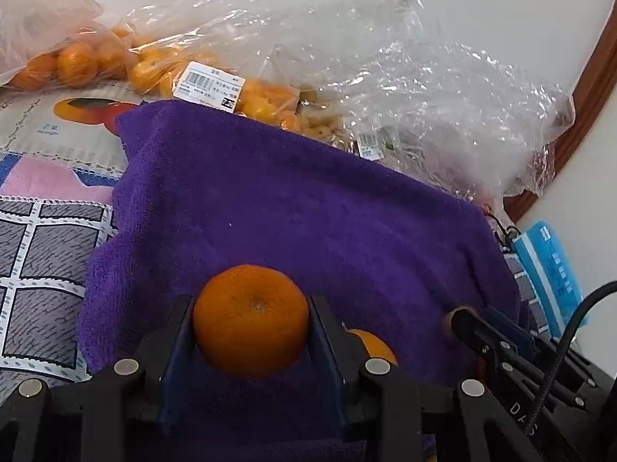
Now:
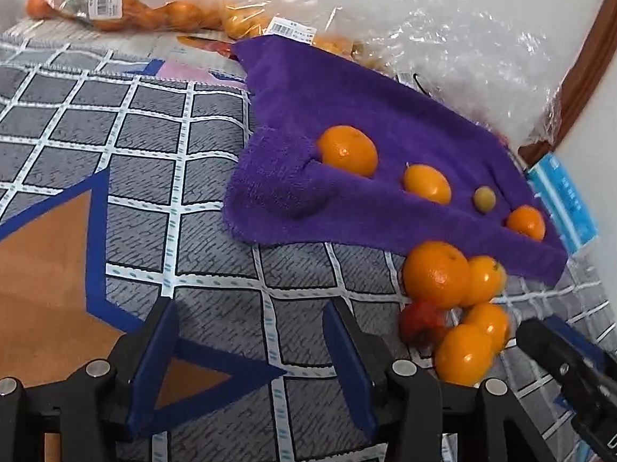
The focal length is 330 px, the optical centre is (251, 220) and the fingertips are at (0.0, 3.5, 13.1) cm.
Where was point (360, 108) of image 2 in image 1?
[294, 202]
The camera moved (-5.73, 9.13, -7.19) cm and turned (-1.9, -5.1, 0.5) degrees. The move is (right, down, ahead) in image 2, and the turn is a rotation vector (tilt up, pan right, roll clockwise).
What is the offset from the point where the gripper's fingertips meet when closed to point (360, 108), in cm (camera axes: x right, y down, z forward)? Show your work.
In image 1: (294, 202)
Lens distortion: too large to triangulate
Depth by eye: about 30.3 cm
Right of the camera: about 10.9 cm
Down from the camera: about -11.2 cm
From the fingertips = (right, down, depth) - fingertips = (10.9, -11.2, 30.3) - (0.0, 3.5, 13.1) = (10.9, -14.7, 17.2) cm
Would closing now pinch that exact spot? no
